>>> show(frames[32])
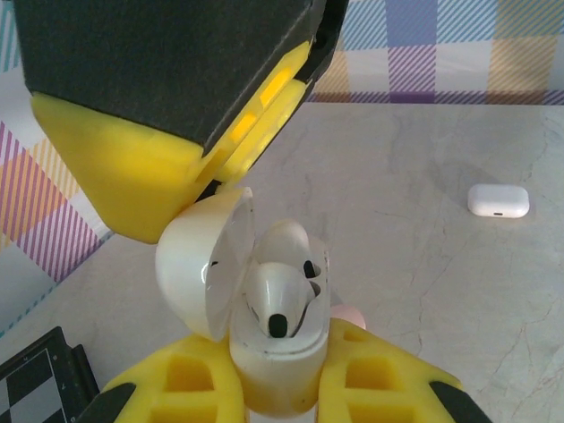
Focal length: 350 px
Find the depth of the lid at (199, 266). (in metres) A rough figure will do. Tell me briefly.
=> Around 0.06 m.
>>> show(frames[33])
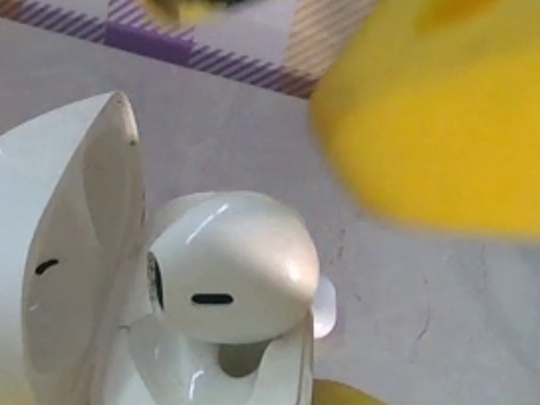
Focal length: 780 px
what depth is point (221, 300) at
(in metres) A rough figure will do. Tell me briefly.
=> Roughly 0.07 m.
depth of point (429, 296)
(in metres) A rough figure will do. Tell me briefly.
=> 0.50 m or so.
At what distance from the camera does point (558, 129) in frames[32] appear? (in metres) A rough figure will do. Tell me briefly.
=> Estimated at 0.48 m.
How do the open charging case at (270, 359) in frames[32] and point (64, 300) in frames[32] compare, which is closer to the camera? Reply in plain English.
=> The open charging case at (270, 359) in frames[32], by the look of it.
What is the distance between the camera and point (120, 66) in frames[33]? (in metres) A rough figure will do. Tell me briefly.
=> 0.64 m or so.
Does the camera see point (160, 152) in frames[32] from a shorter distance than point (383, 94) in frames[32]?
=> yes
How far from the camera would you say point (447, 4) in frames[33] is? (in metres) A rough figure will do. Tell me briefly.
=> Roughly 0.05 m from the viewpoint.
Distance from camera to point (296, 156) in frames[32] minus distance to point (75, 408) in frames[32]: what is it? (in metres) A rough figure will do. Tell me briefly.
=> Something like 0.30 m.
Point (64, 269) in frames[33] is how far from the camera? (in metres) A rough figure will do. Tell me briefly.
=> Approximately 0.07 m.
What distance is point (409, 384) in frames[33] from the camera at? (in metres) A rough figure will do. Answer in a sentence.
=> It's 0.44 m away.
